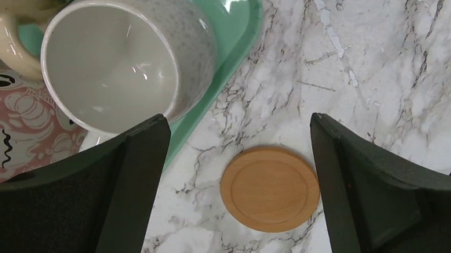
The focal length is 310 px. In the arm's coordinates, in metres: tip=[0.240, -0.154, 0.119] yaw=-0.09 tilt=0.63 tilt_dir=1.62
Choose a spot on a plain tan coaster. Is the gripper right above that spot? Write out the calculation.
Plain tan coaster: at (269, 189)
Going straight down, the gripper lands at: (257, 72)
Offset right in the image ~ 0.011 m
Offset up in the image ~ -0.107 m
Image right, in the arm's axes = (cos(yaw), sin(yaw)) = (cos(-0.09), sin(-0.09)) = (0.996, -0.090)
Image up, in the arm's axes = (-sin(yaw), cos(yaw)) = (0.090, 0.996)
Move = offset right * image right + offset up * image up = 0.011 * (0.996, -0.090) + (-0.107) * (0.090, 0.996) = (0.001, -0.108) m
New position = tip + move = (0.240, -0.154) + (0.001, -0.108) = (0.241, -0.262) m
Distance to move = sqrt(0.001**2 + (-0.108)**2) = 0.108 m
Lined up (within 0.02 m)? 0.108 >= 0.02, so no
